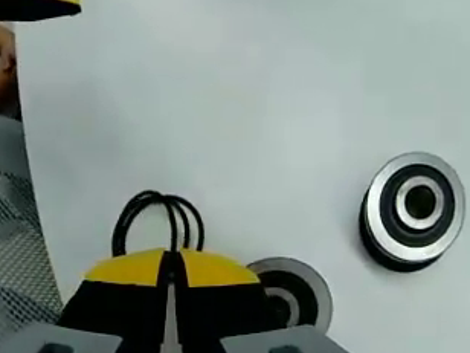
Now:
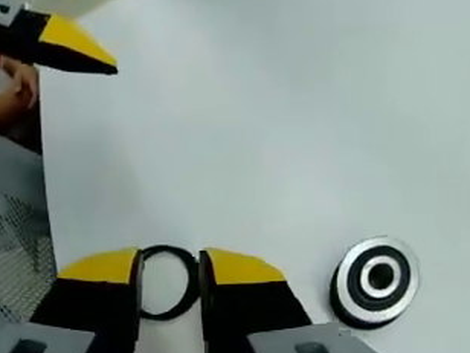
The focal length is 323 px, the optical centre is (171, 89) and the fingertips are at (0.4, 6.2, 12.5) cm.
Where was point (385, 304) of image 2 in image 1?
[428, 238]
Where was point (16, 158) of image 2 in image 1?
out of view
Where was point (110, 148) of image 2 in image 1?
[93, 99]
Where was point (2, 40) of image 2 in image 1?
out of view
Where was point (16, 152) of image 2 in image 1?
out of view
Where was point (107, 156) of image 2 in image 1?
[90, 108]
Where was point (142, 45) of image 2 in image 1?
out of view
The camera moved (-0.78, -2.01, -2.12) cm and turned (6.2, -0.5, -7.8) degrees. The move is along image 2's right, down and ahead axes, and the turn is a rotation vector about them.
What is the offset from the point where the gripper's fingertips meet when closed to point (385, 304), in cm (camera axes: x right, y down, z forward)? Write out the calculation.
Same point in image 1: (428, 238)
Lens distortion: too large to triangulate
Estimated depth ≈ 9.2 cm
Right of the camera ≈ 9.1 cm
Down from the camera ≈ 9.1 cm
Offset = (right, down, depth) - fingertips = (9.1, 9.1, 9.2) - (0.4, 6.2, 12.5) = (8.7, 2.9, -3.3) cm
Between the fingers? no
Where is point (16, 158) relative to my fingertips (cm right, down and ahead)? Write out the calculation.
Same point in image 1: out of view, so can't triangulate
Estimated depth ≈ 25.8 cm
Right of the camera ≈ -13.8 cm
Down from the camera ≈ 6.1 cm
Offset = (right, down, depth) - fingertips = (-13.8, 6.1, 25.8) - (0.4, 6.2, 12.5) = (-14.2, -0.1, 13.3) cm
Between the fingers? no
